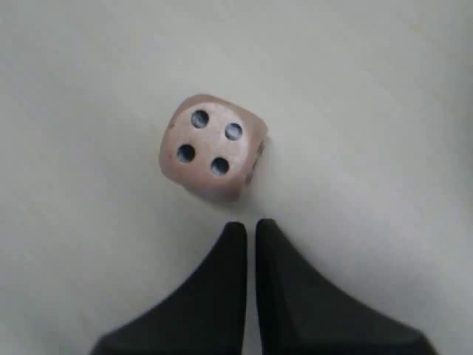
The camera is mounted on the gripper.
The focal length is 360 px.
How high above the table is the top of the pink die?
About 1.2 inches.
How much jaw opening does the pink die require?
About 1.2 inches.
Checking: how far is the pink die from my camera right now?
About 4.4 inches.
